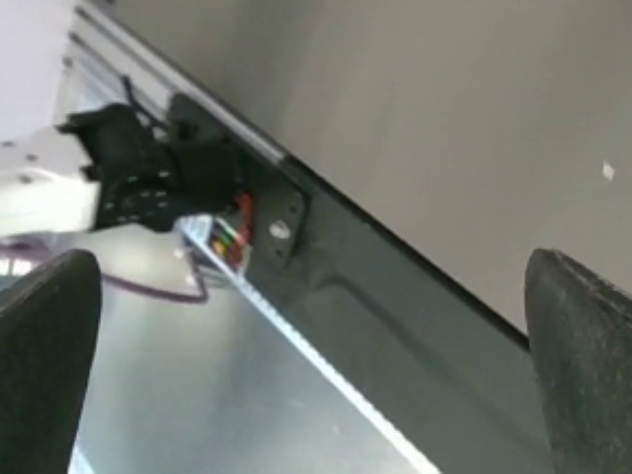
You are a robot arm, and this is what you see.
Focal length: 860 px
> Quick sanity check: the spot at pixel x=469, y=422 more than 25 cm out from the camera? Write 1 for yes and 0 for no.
1
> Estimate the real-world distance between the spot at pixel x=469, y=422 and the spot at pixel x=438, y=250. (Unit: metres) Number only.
0.114
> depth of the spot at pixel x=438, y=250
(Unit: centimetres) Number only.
57.6
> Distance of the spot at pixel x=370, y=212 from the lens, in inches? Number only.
24.3
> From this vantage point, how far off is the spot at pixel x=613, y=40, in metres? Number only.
0.460
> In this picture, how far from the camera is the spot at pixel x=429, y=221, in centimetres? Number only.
57.8
